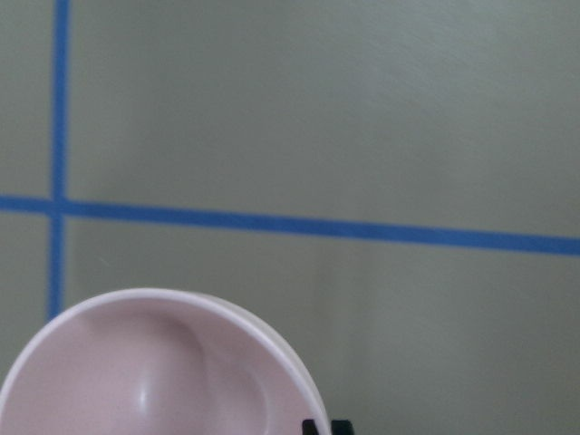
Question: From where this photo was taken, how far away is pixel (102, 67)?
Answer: 25.9 centimetres.

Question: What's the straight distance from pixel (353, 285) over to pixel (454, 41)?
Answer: 15.6 centimetres.

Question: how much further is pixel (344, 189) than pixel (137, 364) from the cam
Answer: 4.9 centimetres.

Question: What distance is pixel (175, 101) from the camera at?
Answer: 25.6 centimetres.

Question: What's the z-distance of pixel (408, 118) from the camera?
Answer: 24.8 centimetres.

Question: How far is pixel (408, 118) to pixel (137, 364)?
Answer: 19.9 centimetres.

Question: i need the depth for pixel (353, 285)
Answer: 25.3 centimetres.

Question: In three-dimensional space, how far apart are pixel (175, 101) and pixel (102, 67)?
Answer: 5.1 centimetres.

